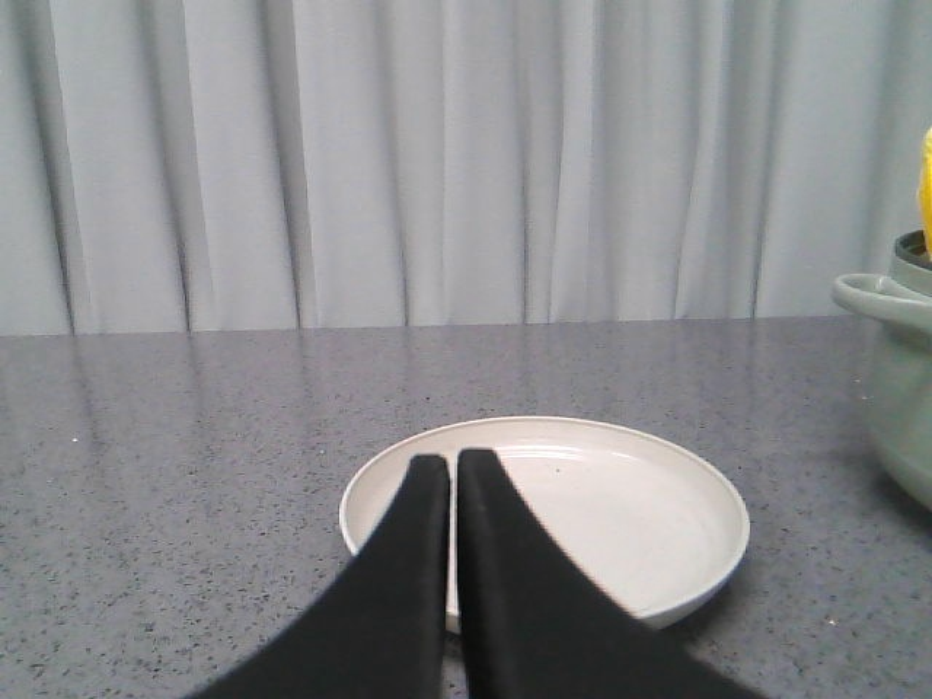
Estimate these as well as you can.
Query: Give the up/down error between the gripper's forward axis and the white plate at (x=651, y=523), measured in the wrist camera view.
A) 0.159 m up
B) 0.159 m down
Result: B
Query: The white plate at (x=651, y=523) left of the gripper?
A) No
B) Yes
Result: A
Query: From the fingertips, how far forward (along the gripper axis) is the grey-green pot at (x=894, y=299)?
A) 0.205 m
B) 0.097 m
Result: A
